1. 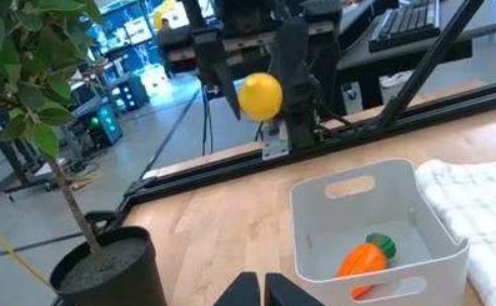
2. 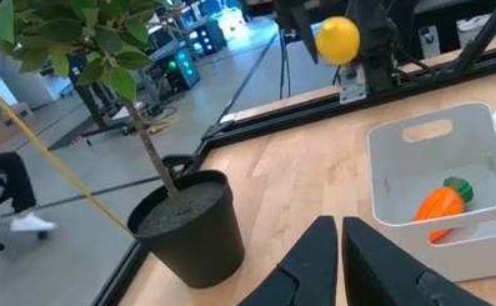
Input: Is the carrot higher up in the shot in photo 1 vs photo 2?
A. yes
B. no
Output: B
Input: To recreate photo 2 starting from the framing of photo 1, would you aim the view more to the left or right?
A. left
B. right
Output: A
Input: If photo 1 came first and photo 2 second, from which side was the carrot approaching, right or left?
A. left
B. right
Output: A
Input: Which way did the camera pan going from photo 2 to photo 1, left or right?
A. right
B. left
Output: A
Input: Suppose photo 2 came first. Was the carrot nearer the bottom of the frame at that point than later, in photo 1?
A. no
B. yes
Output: A
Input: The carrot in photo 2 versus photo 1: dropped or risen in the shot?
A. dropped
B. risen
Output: B
